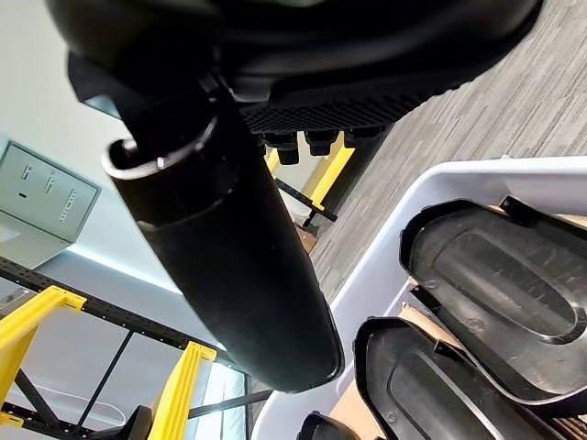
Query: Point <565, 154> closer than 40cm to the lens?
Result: no
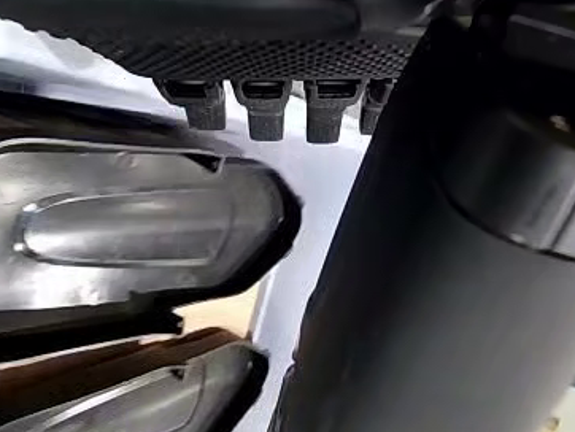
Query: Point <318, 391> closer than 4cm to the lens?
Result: no
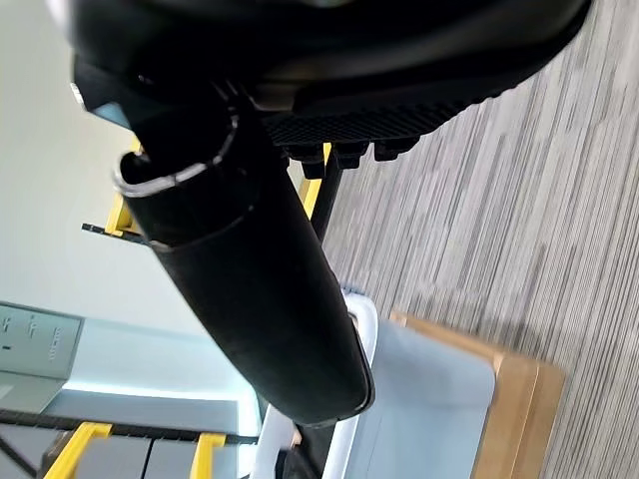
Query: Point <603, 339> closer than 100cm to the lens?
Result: yes
